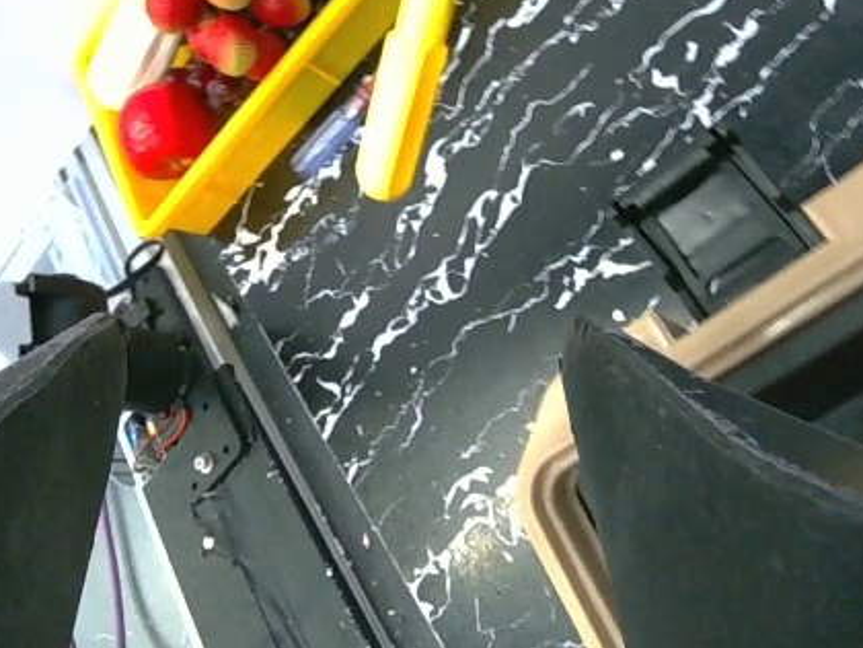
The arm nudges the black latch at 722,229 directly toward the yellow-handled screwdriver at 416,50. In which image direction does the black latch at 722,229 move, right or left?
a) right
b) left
b)
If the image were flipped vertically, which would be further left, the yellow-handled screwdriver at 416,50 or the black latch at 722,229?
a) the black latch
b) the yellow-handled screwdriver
b)
